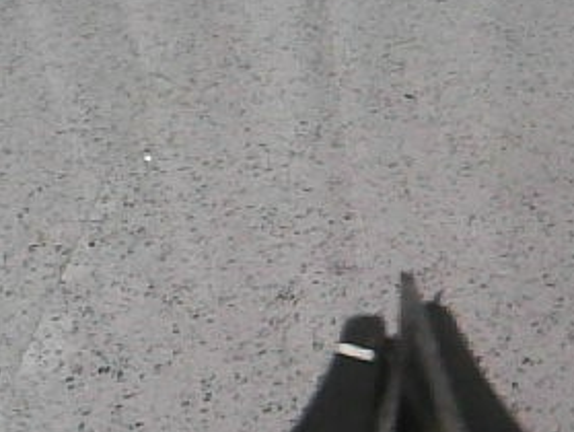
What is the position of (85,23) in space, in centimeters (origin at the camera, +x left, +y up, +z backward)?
(10.6, 10.1, -53.9)

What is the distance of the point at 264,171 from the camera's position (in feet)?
1.37

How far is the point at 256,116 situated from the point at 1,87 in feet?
0.43

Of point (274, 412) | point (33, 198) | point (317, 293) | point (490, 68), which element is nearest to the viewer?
point (274, 412)

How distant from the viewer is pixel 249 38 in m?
0.51

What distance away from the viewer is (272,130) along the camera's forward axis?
0.44 meters

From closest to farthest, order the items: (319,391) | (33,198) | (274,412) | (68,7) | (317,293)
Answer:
(319,391) < (274,412) < (317,293) < (33,198) < (68,7)

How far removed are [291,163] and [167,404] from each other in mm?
127

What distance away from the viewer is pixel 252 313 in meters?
0.35

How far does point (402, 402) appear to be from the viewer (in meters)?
0.09

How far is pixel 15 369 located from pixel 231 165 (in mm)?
121

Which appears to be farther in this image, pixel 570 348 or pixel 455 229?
pixel 455 229

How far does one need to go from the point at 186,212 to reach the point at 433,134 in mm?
108

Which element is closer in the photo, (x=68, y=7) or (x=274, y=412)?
(x=274, y=412)

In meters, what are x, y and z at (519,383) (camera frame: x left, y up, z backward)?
(-0.072, -0.052, -0.316)

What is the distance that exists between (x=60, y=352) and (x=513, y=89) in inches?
8.76

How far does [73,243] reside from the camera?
39.6 cm

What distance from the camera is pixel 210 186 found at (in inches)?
16.31

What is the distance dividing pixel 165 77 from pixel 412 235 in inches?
6.62

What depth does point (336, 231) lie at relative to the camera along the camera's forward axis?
1.258 ft

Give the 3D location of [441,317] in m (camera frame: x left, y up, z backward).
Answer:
(-0.017, -0.011, -0.112)

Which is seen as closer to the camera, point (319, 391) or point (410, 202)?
point (319, 391)

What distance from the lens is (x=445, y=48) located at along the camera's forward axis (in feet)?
1.58
